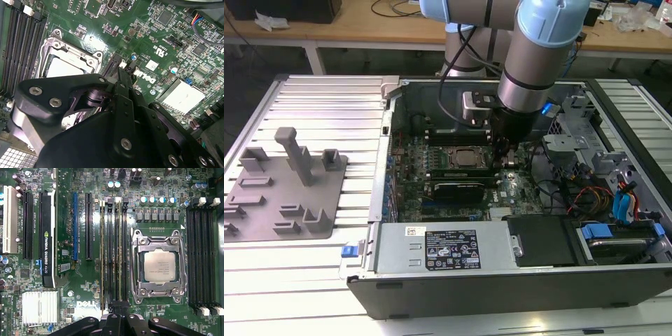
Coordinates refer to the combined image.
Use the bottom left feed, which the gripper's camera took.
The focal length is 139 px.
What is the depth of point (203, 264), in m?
0.20
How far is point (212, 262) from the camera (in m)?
0.19
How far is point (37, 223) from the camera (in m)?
0.19
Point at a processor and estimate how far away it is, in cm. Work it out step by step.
Pixel: (159, 268)
Edges: (159, 248), (159, 283)
Size in the image = 283 - 248 = 35 px
Real size: about 4.7 cm
Distance = focal length * real size / size in the image = 139 * 4.7 / 35 = 18.7 cm
